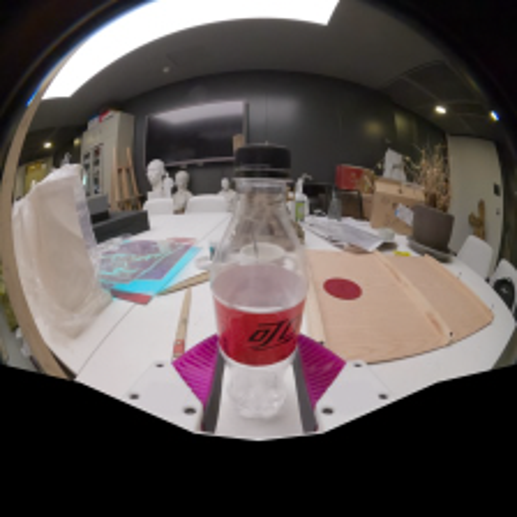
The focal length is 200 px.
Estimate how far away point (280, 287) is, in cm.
9.1
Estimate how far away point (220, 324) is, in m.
0.106
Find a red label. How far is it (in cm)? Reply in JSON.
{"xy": [245, 338], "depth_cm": 9.9}
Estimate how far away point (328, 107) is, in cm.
204.4
